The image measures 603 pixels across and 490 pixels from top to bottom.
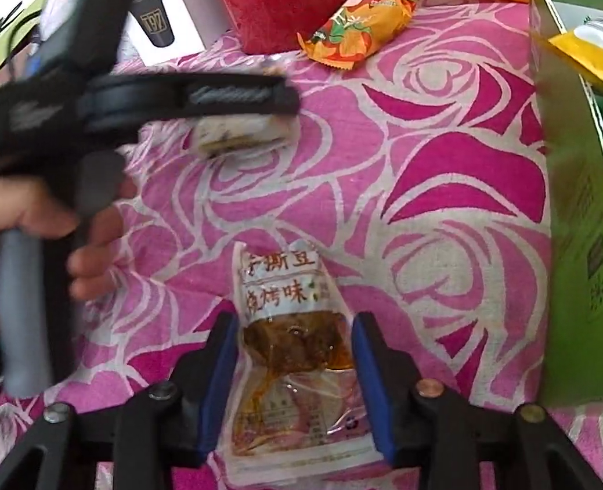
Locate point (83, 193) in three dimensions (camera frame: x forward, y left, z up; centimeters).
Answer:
(10.7, 7.6, 1.7)

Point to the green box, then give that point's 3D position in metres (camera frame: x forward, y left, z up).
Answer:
[582,227], at (0.084, -0.086, 0.004)

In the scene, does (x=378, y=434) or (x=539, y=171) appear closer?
(x=378, y=434)

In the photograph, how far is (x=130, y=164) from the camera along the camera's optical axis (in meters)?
0.237

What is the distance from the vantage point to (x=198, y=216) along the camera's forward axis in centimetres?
18.6

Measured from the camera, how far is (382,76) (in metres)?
0.202

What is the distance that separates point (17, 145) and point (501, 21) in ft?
0.972

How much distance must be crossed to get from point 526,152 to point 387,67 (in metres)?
0.106

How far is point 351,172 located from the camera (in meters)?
0.172

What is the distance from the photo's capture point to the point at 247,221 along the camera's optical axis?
6.85 inches

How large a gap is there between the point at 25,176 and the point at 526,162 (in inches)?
8.11

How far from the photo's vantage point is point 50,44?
8.5 centimetres

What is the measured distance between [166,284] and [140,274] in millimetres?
22

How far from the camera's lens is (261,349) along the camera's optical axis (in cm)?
12.3

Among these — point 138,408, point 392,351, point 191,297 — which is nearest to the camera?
point 138,408

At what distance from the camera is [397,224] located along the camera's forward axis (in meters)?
0.150

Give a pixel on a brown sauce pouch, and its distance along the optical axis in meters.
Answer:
(281, 285), 0.127 meters

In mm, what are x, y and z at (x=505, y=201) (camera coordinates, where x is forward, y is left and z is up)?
(139, -91, 18)

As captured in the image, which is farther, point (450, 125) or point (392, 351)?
point (450, 125)
